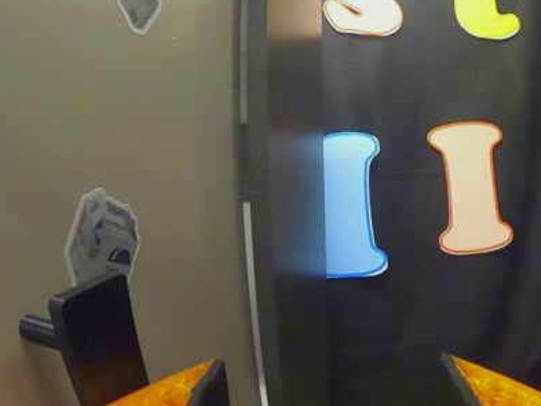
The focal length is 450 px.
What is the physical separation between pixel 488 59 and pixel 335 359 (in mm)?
838

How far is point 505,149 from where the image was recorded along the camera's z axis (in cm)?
86.4

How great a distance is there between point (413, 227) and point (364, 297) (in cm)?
19.3

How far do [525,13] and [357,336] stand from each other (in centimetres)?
97.2

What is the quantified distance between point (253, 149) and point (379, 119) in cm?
60.5

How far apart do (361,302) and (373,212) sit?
209 millimetres

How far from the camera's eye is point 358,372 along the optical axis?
0.88 m

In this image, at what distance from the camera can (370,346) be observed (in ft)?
2.84

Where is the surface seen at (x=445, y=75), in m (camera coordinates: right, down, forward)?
(0.380, -0.319, 0.866)

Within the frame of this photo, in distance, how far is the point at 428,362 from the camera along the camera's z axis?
880mm

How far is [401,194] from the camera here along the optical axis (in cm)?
86.3

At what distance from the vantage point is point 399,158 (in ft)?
2.83

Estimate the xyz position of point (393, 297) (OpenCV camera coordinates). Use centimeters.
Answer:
(24.8, 22.6, 86.0)

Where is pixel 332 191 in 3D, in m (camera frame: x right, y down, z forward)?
(0.111, -0.022, 0.783)

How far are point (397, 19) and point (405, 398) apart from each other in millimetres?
987

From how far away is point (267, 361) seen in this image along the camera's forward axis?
0.36 meters

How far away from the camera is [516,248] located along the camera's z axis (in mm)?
859

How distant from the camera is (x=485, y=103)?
0.87 metres
